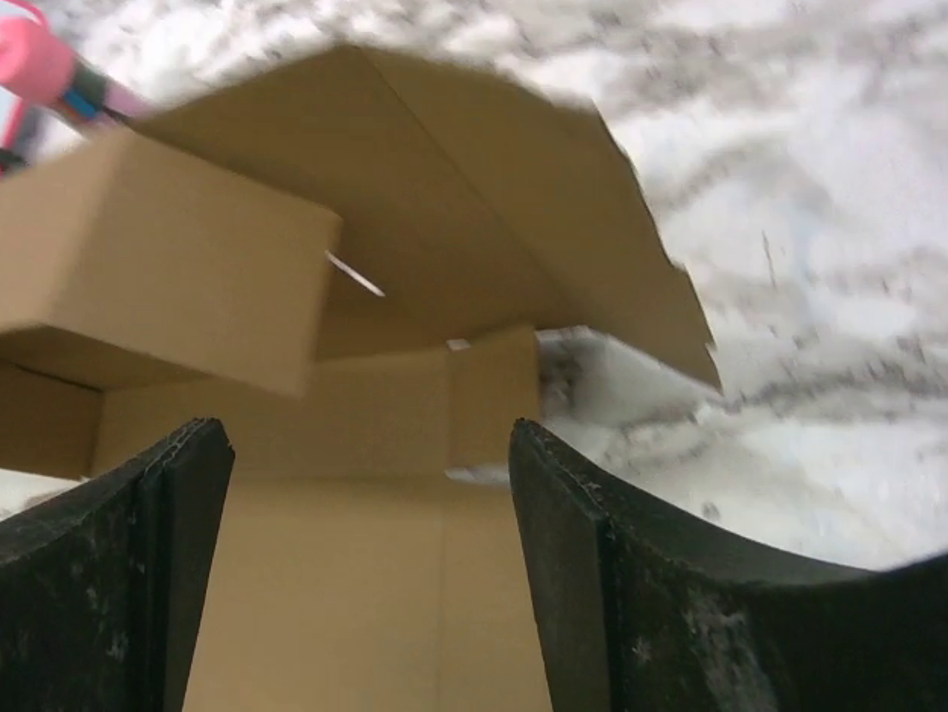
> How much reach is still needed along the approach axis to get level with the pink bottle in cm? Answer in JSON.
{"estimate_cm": 28.2}
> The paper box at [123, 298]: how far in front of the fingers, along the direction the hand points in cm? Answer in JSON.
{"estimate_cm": 2.7}
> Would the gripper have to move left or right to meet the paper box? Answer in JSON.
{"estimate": "left"}
